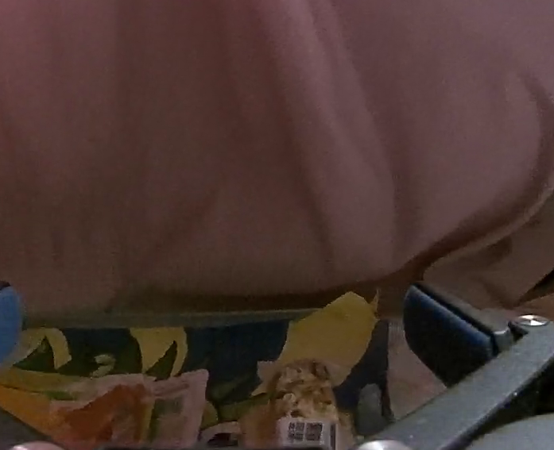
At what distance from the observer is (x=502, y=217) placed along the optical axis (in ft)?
1.678

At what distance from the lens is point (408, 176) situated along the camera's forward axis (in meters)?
0.510

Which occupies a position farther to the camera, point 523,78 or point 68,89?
point 68,89

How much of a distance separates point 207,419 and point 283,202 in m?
0.219

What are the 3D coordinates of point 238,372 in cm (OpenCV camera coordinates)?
(-3.1, 12.6, 49.5)

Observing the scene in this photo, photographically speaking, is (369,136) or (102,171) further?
(102,171)

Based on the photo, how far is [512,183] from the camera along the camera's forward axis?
1.609 feet

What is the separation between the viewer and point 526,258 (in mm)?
526

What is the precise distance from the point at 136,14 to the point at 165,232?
0.241 m

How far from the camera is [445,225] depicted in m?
0.520

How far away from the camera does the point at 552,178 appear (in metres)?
0.475

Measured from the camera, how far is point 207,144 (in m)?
0.594

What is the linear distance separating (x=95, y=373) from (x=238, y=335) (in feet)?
0.437

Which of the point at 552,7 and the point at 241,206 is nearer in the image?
the point at 552,7

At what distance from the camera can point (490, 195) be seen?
19.68 inches

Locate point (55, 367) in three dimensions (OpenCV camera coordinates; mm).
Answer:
(-204, 139, 522)

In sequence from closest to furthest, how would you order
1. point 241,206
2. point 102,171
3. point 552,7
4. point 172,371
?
1. point 552,7
2. point 172,371
3. point 241,206
4. point 102,171

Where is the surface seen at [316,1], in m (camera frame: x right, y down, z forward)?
(0.037, -0.189, 0.481)

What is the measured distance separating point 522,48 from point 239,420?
36.7cm

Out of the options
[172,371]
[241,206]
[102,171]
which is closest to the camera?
[172,371]

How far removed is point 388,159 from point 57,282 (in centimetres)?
41.3

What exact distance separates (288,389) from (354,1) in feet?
1.052

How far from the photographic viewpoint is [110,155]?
2.129ft
